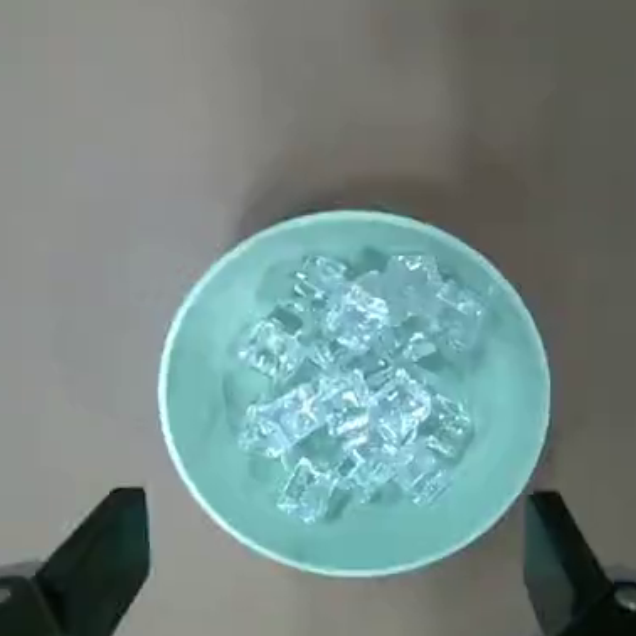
Would the gripper still be short of the pale green bowl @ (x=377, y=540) after advancing 200 millimetres in the direction it points?
Answer: no
Estimate the vertical offset, in the gripper's own frame, from the end-effector axis to the pale green bowl. I need it in mm.
Answer: Jog 60 millimetres down.
From the jaws, how far left or right is the pale green bowl, in mm?
Answer: That's 8 millimetres to the right.
